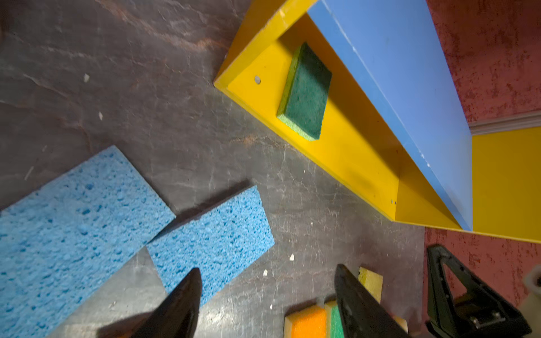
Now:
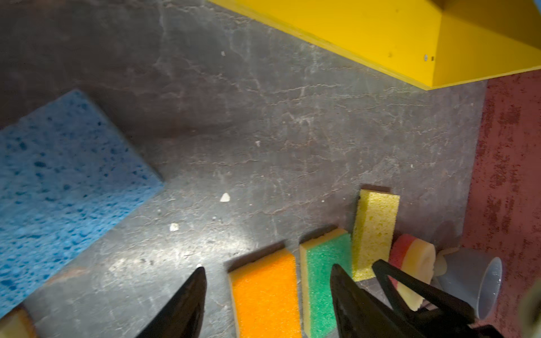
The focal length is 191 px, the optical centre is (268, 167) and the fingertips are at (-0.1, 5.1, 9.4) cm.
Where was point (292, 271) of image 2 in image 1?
[324, 323]
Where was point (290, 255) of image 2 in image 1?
[322, 310]
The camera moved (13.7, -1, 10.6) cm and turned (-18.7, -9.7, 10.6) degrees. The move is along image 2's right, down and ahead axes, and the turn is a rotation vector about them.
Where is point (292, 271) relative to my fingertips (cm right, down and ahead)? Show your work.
Same point in image 1: (324, 323)
Lens distortion: small
Corrected for the turn = (324, 323) rotated by (18.7, 9.7, -10.6) degrees = (368, 232)
Shift in x = 368 - 292 = 76 px
Pixels from centre = 368 - 268 = 100 px
Depth = (focal length * move right - pixels from centre * move ahead) / shift = (191 * 13.7 - 100 * 10.6) / 76 = (2616.7 - 1060) / 76 = 1556.7 / 76 = 20.5 cm
Right of the camera ≈ 2.6 cm
Down from the camera ≈ 10.5 cm
From the fingertips = (right, down, depth) - fingertips = (2.6, 10.5, 20.5) - (-0.1, 5.1, 9.4) = (2.7, 5.4, 11.1) cm
Would closing now pinch that exact spot? no
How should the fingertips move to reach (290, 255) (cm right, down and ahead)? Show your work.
Same point in image 1: (322, 310)
Lens distortion: small
Corrected for the turn = (322, 310) rotated by (18.7, 9.7, -10.6) degrees = (366, 223)
Shift in x = 366 - 290 = 76 px
Pixels from centre = 366 - 268 = 98 px
Depth = (focal length * move right - pixels from centre * move ahead) / shift = (191 * 13.7 - 98 * 10.6) / 76 = (2616.7 - 1038.8) / 76 = 1577.9 / 76 = 20.8 cm
Right of the camera ≈ 2.4 cm
Down from the camera ≈ 9.0 cm
From the fingertips = (right, down, depth) - fingertips = (2.4, 9.0, 20.8) - (-0.1, 5.1, 9.4) = (2.5, 3.9, 11.4) cm
Would closing now pinch that exact spot? no
